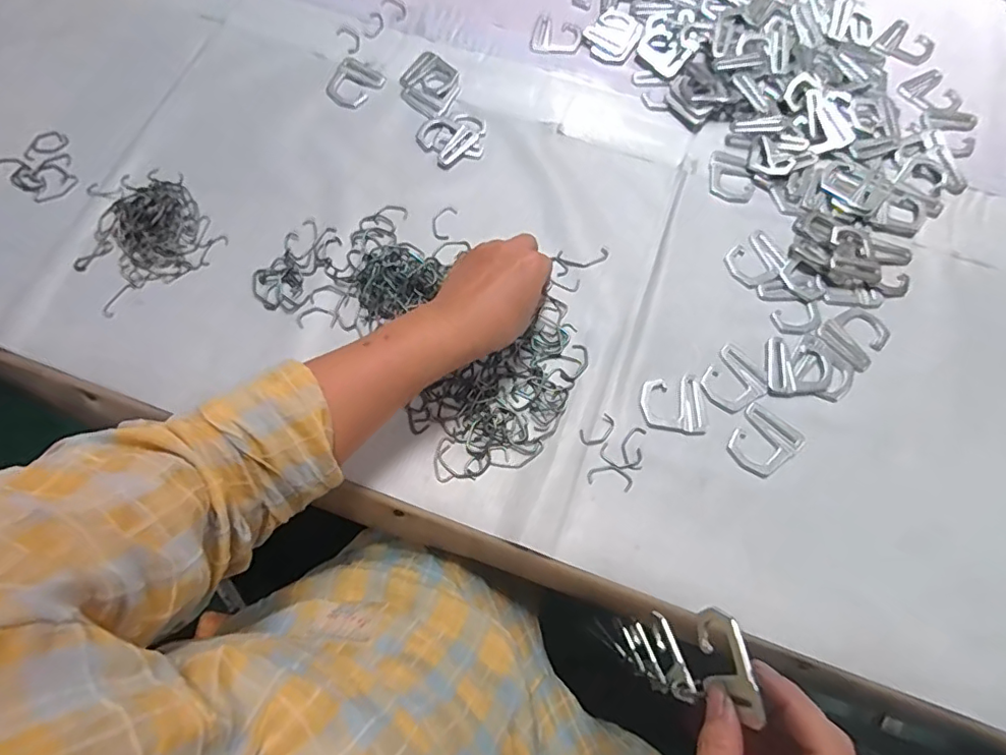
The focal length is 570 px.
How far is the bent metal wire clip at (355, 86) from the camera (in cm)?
56.9
